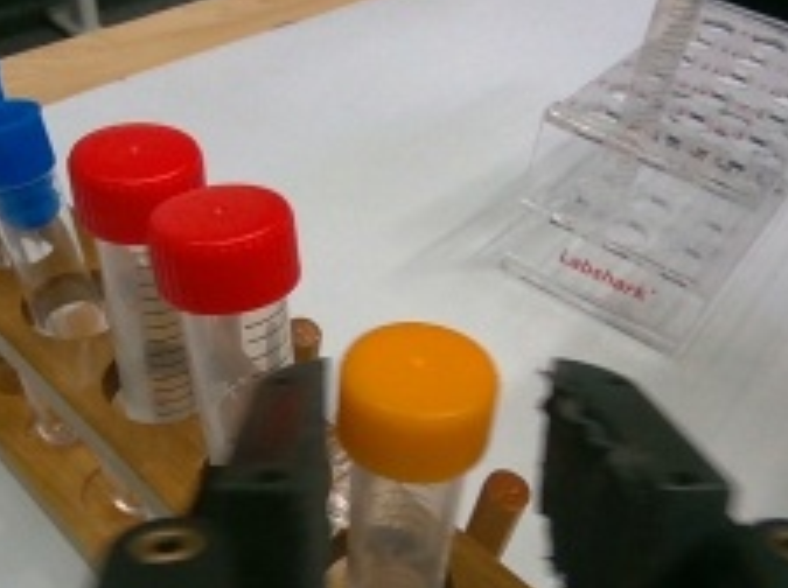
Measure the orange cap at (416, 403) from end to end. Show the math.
Physical span ~ 1.8 cm
Edges: (410, 481), (423, 324)
Span in the image = sqrt((423 - 410)**2 + (481 - 324)**2) = 158 px
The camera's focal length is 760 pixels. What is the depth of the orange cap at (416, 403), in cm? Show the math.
Distance from the camera = focal length * physical span / span in the image = 760 * 1.8 / 158 = 8.7 cm
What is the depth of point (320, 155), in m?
0.368
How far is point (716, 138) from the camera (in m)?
0.273
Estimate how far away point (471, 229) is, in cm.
34.0
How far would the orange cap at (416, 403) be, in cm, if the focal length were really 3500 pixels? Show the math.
Distance from the camera = focal length * physical span / span in the image = 3500 * 1.8 / 158 = 39.9 cm
